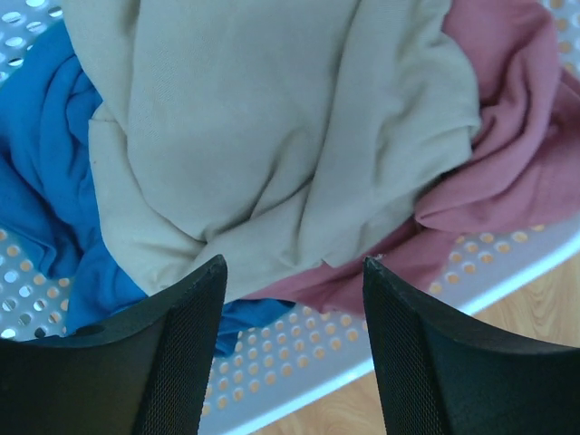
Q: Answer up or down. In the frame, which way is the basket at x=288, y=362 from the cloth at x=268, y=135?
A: down
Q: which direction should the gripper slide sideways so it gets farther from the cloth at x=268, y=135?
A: right
